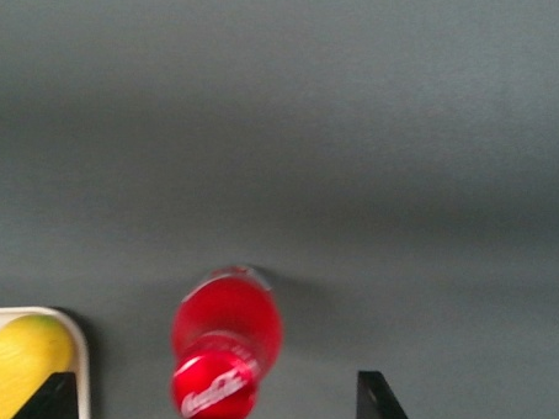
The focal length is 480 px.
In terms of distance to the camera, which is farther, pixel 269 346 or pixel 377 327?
pixel 377 327

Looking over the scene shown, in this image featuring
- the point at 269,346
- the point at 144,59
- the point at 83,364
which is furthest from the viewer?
the point at 144,59

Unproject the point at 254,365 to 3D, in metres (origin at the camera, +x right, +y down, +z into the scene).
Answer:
(-0.008, 0.051, 0.155)

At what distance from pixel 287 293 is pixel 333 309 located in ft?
0.111

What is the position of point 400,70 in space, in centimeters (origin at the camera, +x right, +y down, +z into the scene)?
(8.5, -9.8, 34.5)

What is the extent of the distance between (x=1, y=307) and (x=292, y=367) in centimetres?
20.6

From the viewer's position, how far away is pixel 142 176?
1.069ft

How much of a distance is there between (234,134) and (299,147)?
47 millimetres

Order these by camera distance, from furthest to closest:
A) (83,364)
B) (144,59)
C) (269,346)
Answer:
(144,59), (83,364), (269,346)

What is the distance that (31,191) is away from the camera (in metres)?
0.319

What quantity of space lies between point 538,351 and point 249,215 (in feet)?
0.739

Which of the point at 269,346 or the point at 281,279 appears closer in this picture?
the point at 269,346

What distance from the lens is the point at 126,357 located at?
319mm

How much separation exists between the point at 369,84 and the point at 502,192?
0.122 m

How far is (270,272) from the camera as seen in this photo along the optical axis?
33.1cm

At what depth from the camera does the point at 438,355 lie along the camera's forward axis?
0.338 m

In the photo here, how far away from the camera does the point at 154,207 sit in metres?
0.326

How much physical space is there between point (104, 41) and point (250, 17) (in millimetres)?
105

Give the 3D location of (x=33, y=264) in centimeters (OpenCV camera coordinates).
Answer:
(-17.1, 3.8, 31.6)

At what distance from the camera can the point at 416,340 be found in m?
0.338

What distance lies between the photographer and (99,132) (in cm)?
32.5

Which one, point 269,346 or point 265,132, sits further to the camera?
point 265,132

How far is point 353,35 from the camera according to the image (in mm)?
344
